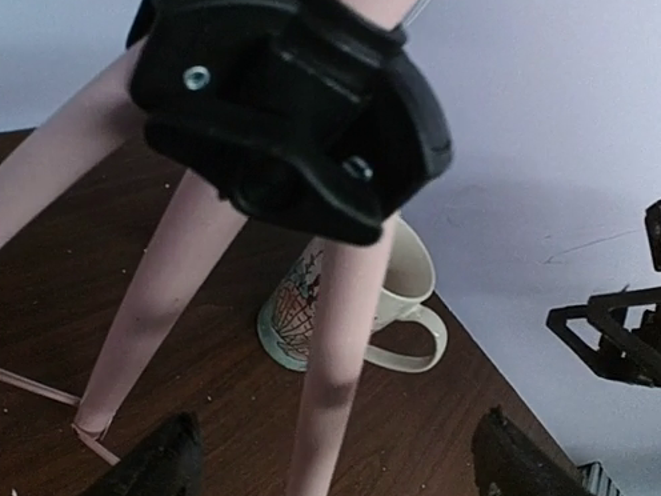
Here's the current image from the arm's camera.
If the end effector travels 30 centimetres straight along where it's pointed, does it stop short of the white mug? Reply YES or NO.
NO.
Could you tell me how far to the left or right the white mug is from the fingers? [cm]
4.3 centimetres to the left.
